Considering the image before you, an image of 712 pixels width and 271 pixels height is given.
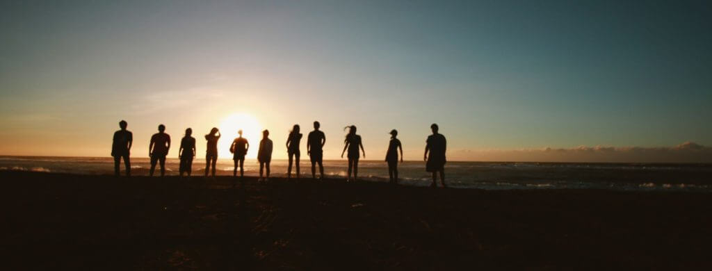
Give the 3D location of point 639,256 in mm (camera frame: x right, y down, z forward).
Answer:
(3734, 1590, 4543)

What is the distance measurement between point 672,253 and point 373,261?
4.07 metres

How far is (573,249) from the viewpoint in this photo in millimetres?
4816

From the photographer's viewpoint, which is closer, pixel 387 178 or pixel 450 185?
pixel 450 185

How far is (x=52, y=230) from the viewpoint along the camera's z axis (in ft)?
16.9

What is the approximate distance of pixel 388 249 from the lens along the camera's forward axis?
4699 millimetres

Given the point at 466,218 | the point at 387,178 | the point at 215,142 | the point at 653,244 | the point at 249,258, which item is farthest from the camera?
the point at 387,178

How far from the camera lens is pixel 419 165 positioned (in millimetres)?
61500

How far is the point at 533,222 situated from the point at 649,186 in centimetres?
1760

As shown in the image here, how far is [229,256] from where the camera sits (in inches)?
167

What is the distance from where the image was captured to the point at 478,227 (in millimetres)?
5969

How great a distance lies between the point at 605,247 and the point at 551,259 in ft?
3.84

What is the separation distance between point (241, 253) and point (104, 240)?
81.0 inches

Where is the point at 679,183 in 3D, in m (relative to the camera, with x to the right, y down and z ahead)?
(19.26, 2.88, 20.52)

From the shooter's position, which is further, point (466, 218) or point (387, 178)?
point (387, 178)

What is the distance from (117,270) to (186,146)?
986 cm

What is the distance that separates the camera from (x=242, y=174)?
39.0ft

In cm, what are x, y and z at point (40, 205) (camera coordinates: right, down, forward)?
(-628, 139, 687)

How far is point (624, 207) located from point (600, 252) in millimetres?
4560

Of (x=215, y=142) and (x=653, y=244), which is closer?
(x=653, y=244)

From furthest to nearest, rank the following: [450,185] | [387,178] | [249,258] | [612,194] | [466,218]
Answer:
[387,178]
[450,185]
[612,194]
[466,218]
[249,258]

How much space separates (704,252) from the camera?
15.3 feet

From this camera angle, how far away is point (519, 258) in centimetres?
444
